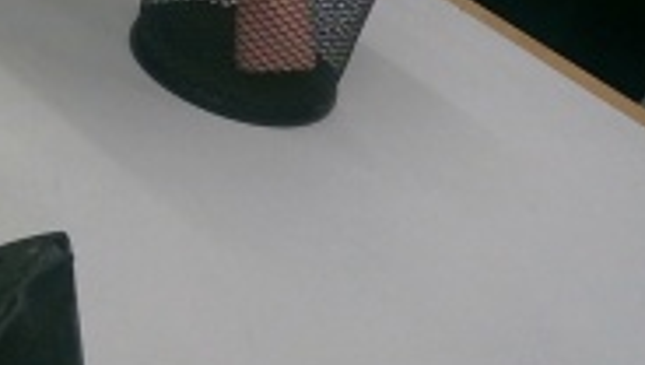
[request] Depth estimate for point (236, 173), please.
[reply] Maybe 247 mm.
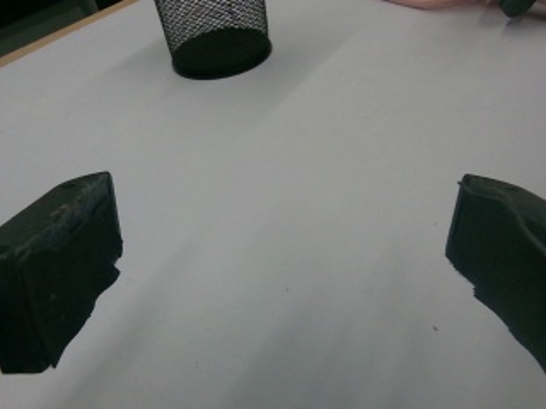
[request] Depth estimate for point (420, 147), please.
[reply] Maybe 198 mm.
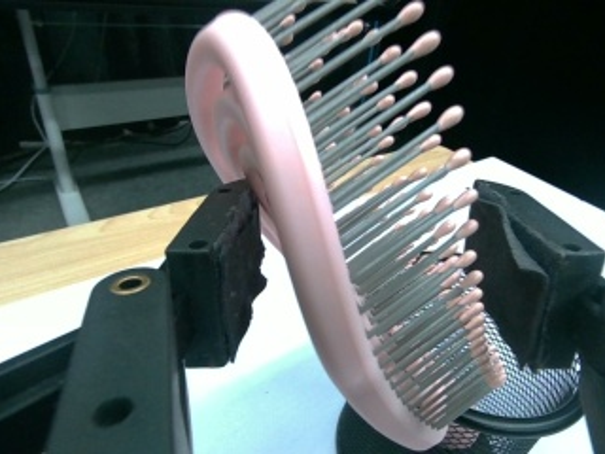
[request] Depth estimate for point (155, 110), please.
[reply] Maybe 1588 mm.
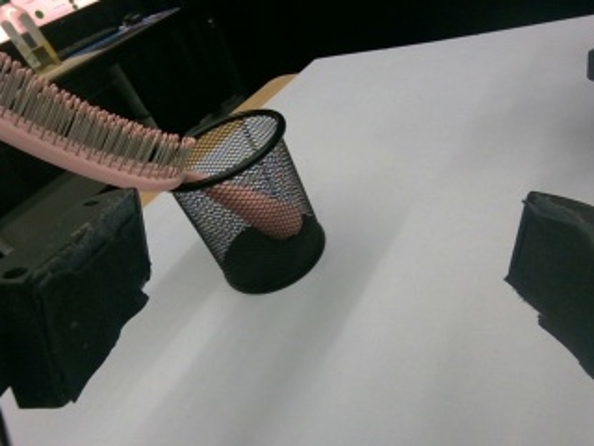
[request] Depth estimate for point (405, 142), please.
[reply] Maybe 373 mm.
